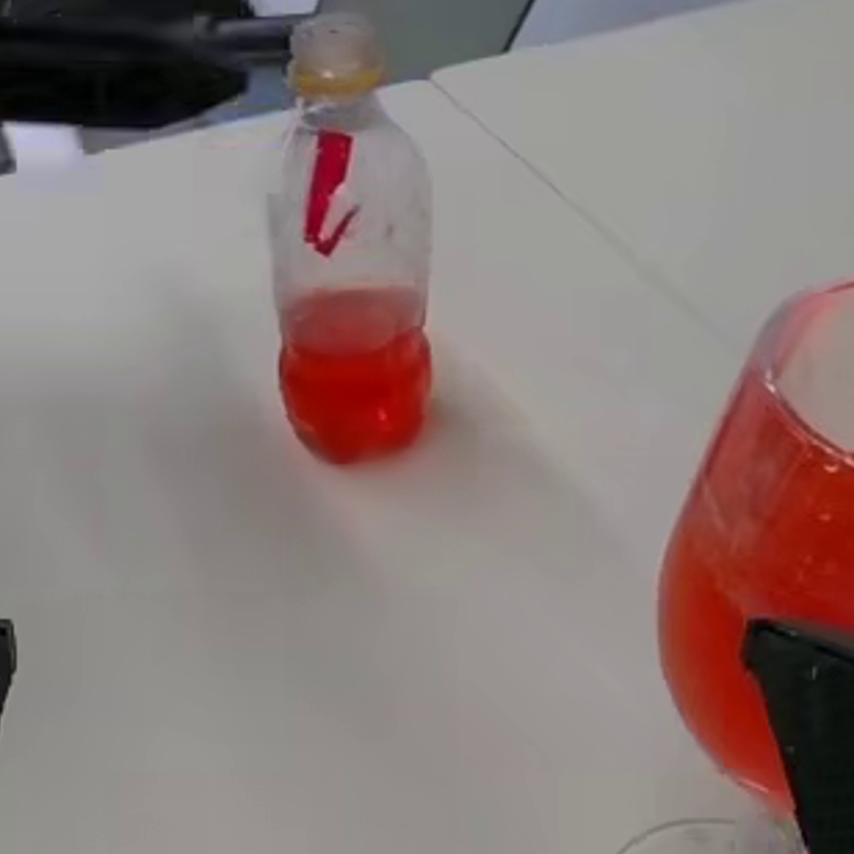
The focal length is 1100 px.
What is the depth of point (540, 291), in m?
0.503
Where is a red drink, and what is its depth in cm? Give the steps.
Location: (352, 341)
Edges: (280, 380), (429, 371)
Size in pixels = √((429 - 280)² + (380 - 371)²) = 149 px
Actual size ≈ 5.7 cm
Distance from the camera = focal length × actual size / size in pixels = 1100 × 5.7 / 149 = 42.1 cm
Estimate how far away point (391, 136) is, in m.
0.362
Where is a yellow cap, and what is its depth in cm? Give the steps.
Location: (333, 48)
Edges: (294, 56), (380, 56)
Size in pixels = 380 - 294 = 86 px
Actual size ≈ 2.8 cm
Distance from the camera = focal length × actual size / size in pixels = 1100 × 2.8 / 86 = 35.8 cm
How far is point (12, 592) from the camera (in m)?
0.402
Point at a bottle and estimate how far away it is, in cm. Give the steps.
Location: (352, 194)
Edges: (350, 15), (350, 460)
Size in pixels = 460 - 15 = 445 px
Actual size ≈ 15.8 cm
Distance from the camera = focal length × actual size / size in pixels = 1100 × 15.8 / 445 = 39.1 cm
